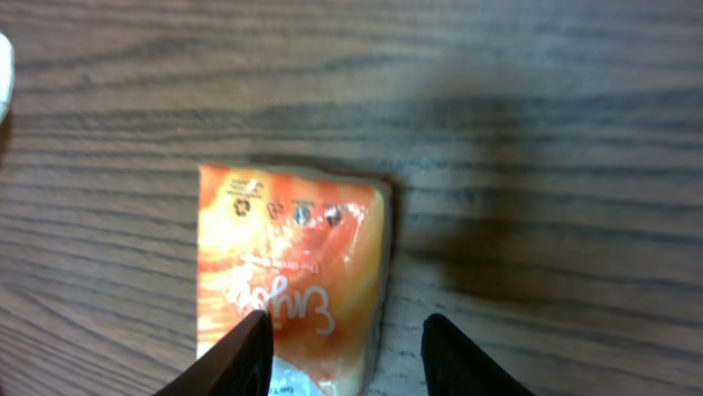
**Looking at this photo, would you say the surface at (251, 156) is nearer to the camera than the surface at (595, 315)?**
no

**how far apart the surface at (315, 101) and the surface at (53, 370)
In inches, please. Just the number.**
7.2

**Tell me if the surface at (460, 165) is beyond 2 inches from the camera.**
yes

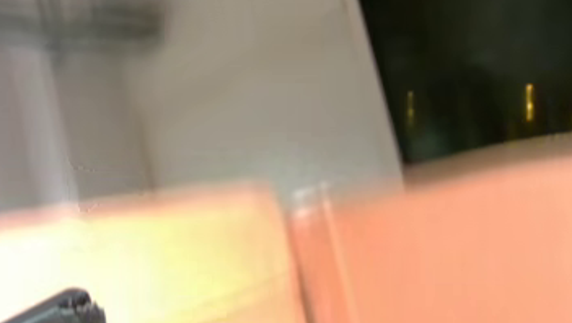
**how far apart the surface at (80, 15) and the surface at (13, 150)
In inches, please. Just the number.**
28.4

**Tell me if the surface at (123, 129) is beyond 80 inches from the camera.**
yes

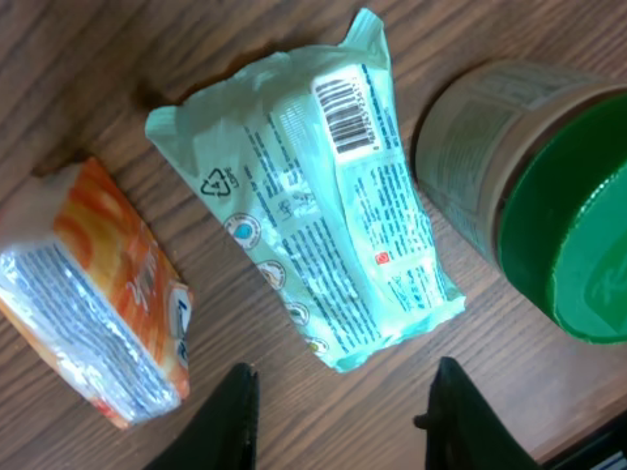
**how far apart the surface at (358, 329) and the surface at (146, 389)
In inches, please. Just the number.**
3.1

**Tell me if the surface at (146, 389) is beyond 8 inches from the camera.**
no

